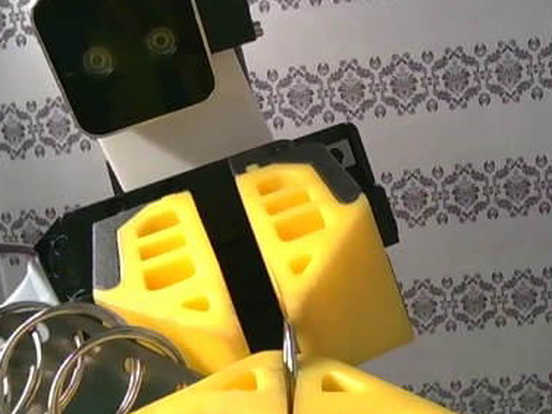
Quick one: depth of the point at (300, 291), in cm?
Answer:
10.3
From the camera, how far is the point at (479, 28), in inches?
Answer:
24.9
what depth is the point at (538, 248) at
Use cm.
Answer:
67.8
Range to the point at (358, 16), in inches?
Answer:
25.3
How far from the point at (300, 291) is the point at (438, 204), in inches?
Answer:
23.9
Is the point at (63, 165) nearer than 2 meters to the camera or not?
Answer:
yes
